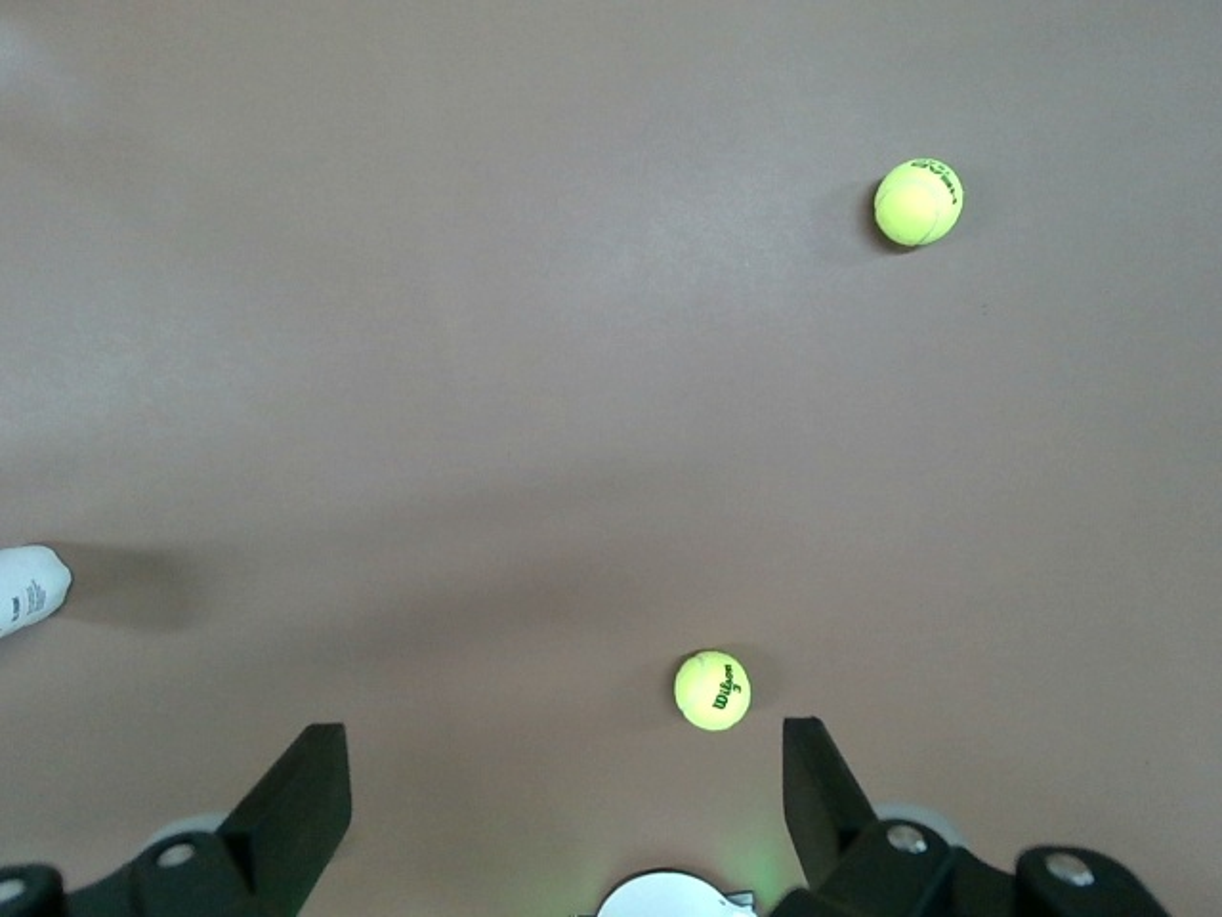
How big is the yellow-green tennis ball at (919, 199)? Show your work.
Physical span ≈ 6.5 cm
Edge pixels: (919, 159), (919, 245)
Span in the image = 245 − 159 = 86 px
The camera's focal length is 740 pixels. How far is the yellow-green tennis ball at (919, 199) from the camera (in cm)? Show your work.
Depth = focal length × physical span / span in the image = 740 × 6.5 / 86 = 55.9 cm
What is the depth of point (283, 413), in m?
0.665
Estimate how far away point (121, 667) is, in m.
0.709
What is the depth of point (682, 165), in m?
0.622
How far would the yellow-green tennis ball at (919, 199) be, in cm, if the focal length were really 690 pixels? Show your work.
Depth = focal length × physical span / span in the image = 690 × 6.5 / 86 = 52.2 cm
